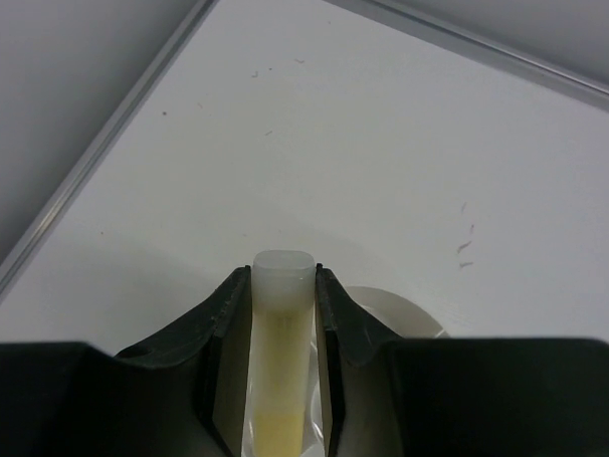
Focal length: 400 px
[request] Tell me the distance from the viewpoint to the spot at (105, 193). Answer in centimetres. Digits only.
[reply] 37.3
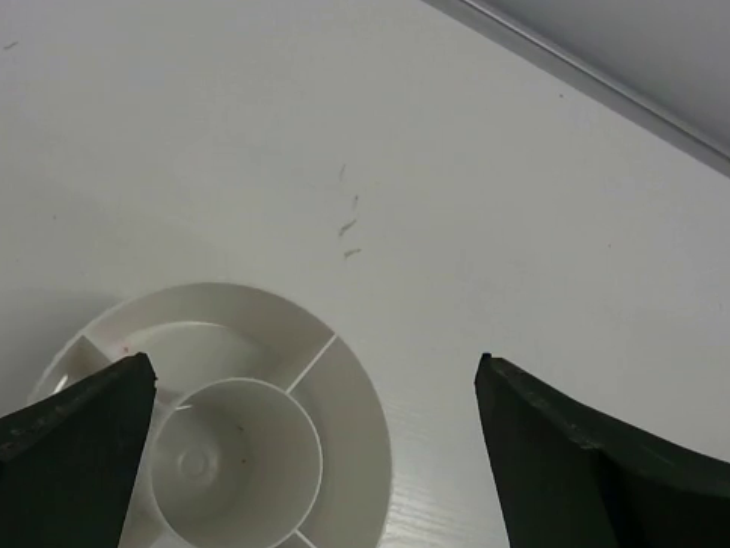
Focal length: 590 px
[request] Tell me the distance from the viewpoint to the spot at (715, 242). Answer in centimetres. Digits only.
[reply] 56.4
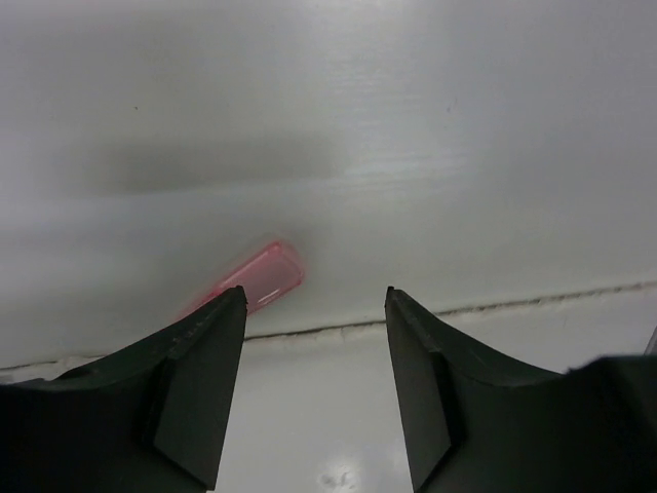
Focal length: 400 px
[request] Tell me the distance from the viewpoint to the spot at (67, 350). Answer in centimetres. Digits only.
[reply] 22.9
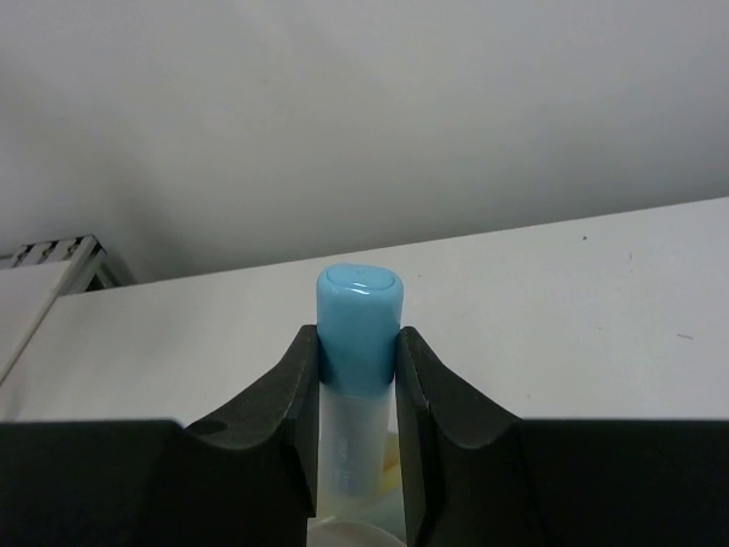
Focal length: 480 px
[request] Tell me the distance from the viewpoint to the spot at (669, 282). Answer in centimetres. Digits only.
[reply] 33.4
